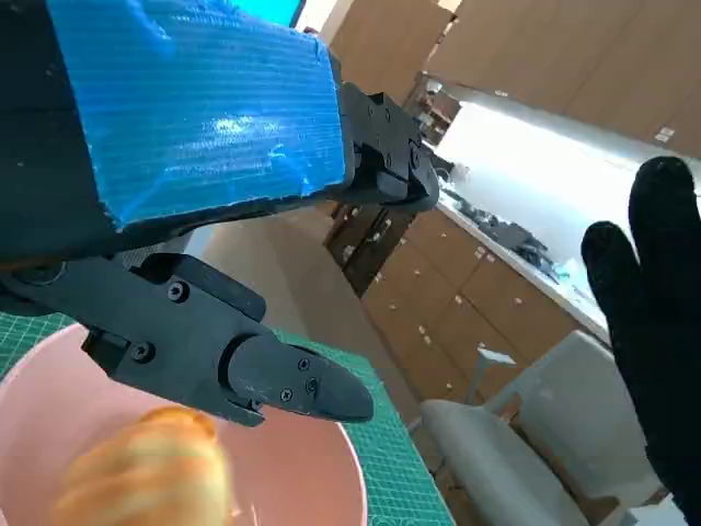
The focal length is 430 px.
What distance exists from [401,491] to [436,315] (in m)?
1.834

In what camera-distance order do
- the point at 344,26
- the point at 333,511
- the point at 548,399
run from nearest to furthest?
the point at 333,511 < the point at 548,399 < the point at 344,26

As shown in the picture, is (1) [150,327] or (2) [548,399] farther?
(2) [548,399]

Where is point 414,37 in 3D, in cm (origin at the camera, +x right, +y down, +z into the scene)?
(49.1, -171.0, 320.3)

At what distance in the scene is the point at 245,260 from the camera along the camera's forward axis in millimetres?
2285

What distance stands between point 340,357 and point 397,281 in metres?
1.975

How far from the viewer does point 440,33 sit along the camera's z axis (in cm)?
319.1

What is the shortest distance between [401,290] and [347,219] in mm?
914

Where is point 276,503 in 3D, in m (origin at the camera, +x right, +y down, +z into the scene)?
(-0.047, 0.154, 0.277)

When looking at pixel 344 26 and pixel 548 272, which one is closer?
pixel 548 272

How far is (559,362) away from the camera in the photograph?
146.5 cm

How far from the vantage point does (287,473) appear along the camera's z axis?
0.285 meters

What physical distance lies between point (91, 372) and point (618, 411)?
1.473 m

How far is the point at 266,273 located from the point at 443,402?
1.258 metres

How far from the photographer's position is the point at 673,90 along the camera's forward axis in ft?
5.813

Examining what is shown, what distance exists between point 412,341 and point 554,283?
0.755 m

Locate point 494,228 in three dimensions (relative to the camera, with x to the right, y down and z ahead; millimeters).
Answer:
(786, -201, 2320)

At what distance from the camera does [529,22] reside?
2510 millimetres

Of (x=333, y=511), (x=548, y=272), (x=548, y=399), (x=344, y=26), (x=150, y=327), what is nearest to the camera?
(x=150, y=327)

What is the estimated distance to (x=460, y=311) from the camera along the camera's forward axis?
2.098m

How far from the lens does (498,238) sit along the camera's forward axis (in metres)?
2.217

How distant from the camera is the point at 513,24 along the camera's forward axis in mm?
2610

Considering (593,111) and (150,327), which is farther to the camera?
(593,111)
